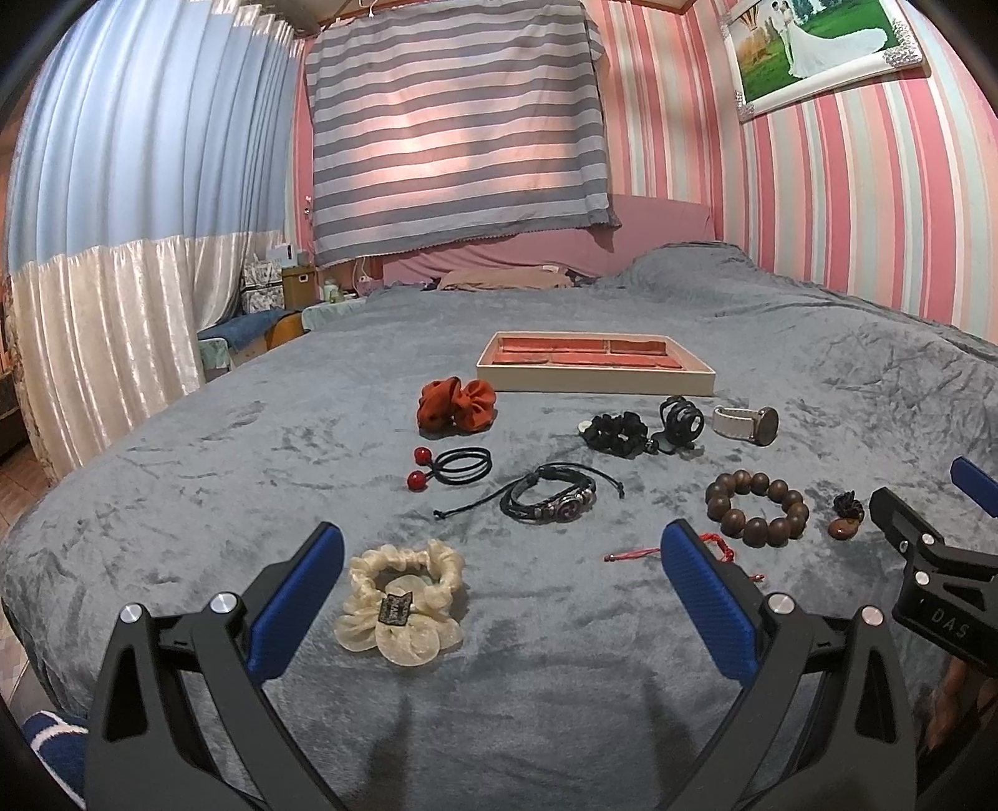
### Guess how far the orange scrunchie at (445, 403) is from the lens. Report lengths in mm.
~379mm

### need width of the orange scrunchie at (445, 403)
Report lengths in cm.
~5.0cm

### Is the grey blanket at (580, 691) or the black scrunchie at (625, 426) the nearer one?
the grey blanket

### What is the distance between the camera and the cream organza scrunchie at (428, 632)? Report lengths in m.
~0.163m

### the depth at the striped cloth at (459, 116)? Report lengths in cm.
~169.2cm

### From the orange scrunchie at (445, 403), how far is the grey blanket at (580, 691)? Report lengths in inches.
~11.5in

